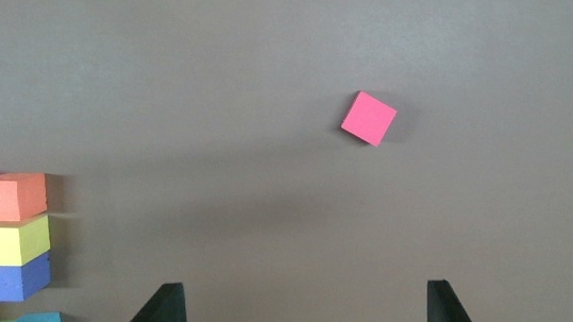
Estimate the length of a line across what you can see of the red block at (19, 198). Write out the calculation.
True size: about 7.1 cm
Edge pixels: (19, 173), (19, 220)
Apparent size = 220 - 173 = 47 px
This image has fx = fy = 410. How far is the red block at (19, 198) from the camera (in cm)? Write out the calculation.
Distance = focal length * true size / apparent size = 410 * 7.1 / 47 = 61.9 cm
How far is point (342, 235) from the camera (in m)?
0.674
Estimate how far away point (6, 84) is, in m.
0.645
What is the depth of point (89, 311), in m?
0.696
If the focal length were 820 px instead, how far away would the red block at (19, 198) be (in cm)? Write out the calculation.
Distance = focal length * true size / apparent size = 820 * 7.1 / 47 = 123.9 cm
